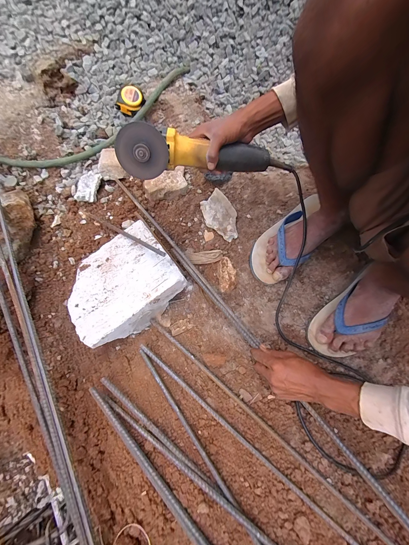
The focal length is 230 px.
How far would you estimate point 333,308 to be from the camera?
50.8cm

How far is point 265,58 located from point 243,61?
3.88 inches

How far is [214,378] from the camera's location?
0.475 meters

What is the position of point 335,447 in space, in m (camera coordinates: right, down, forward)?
(0.251, 0.335, 0.440)

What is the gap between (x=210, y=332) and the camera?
1.732ft

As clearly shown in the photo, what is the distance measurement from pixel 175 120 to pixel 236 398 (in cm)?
79.5

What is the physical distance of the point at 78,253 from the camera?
0.613 metres

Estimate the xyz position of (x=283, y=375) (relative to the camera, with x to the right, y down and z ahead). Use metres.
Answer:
(0.139, 0.182, 0.405)

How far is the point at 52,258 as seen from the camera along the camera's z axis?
62.6 centimetres

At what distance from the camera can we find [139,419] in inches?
17.14

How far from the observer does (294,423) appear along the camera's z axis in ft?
1.485

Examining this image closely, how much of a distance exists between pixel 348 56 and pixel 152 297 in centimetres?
42.6

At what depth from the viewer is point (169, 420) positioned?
17.32 inches

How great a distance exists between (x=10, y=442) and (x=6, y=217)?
2.056 ft

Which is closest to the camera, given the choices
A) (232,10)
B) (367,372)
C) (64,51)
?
(367,372)

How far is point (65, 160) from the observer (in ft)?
2.180

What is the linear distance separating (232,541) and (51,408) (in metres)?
0.370

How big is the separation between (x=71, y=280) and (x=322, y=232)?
62.2cm

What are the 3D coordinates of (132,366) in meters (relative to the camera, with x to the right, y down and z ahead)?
(-0.154, 0.200, 0.491)

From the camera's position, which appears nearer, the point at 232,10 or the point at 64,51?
the point at 64,51

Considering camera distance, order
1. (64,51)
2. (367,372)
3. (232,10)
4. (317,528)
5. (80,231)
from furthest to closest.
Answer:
(232,10) > (64,51) > (80,231) > (367,372) > (317,528)

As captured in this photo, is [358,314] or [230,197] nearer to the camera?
[358,314]

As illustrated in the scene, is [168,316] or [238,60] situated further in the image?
[238,60]
